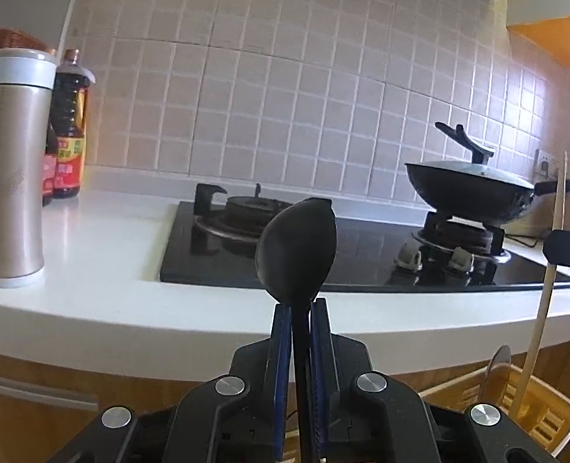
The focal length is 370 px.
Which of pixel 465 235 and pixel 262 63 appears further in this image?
pixel 262 63

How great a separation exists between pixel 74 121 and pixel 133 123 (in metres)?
0.169

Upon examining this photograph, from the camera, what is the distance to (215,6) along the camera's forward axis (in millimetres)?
729

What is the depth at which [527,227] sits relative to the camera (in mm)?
1078

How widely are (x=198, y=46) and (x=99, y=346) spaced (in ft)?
2.353

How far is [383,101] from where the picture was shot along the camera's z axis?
88.1 cm

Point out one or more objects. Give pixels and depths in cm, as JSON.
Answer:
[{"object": "black spoon", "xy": [298, 246], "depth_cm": 12.6}, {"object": "yellow basket", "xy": [549, 415], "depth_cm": 14.7}]

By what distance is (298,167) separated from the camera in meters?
0.874

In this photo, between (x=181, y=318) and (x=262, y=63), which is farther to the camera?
(x=262, y=63)

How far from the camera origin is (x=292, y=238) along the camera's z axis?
0.414 feet

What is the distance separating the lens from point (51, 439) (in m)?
0.274

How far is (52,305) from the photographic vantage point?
24.8cm

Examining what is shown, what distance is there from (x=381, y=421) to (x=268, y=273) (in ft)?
0.224

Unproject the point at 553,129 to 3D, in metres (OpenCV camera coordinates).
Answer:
(0.991, -0.375, 1.048)

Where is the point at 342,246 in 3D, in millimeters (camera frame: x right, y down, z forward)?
(90, 23, 567)

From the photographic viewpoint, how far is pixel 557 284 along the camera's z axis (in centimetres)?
50.4

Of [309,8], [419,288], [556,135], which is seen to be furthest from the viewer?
[556,135]

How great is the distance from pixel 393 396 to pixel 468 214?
2.148 ft
